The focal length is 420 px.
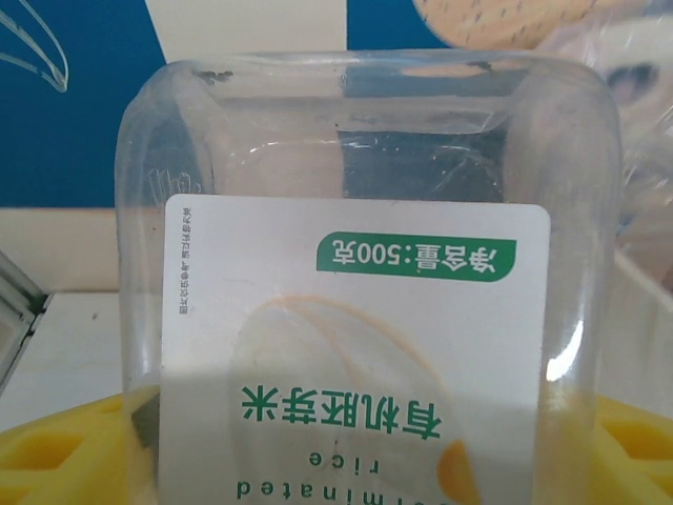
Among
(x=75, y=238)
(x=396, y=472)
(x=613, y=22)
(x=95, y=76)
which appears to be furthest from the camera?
(x=75, y=238)

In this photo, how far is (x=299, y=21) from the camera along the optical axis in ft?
0.850

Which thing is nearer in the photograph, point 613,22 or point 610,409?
point 610,409

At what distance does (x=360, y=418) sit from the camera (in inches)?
2.32

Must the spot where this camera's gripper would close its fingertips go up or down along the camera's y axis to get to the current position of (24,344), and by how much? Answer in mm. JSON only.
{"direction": "down", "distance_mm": 69}

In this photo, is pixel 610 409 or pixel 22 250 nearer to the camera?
pixel 610 409

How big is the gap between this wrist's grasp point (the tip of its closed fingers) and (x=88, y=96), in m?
0.316

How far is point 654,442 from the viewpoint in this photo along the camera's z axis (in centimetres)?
6.3

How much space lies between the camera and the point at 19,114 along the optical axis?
1.032 ft

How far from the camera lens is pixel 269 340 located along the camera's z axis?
0.198ft

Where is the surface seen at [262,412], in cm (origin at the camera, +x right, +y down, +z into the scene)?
(-1.1, 2.4, 6.0)

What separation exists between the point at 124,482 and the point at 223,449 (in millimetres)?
13

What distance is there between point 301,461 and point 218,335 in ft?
0.072

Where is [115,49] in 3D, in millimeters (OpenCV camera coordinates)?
(-149, -136, 275)

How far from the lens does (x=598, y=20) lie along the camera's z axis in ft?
0.835

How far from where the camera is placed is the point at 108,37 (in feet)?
0.881

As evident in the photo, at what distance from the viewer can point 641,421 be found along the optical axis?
68 mm

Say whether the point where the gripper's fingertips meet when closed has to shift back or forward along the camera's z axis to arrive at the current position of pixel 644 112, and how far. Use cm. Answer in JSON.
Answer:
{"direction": "forward", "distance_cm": 16.2}

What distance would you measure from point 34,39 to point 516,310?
344 mm

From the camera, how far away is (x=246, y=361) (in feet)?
0.199

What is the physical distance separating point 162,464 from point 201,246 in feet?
0.113

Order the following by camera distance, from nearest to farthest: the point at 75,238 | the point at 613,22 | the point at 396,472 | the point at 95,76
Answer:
the point at 396,472
the point at 613,22
the point at 95,76
the point at 75,238

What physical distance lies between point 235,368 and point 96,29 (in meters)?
0.296

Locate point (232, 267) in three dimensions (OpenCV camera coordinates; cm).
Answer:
(-1.6, 0.2, 6.2)

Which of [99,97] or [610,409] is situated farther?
[99,97]

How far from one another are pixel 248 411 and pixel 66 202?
41.3 centimetres

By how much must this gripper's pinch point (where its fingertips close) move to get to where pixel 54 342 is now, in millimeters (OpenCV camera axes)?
(-310, 64, 353)
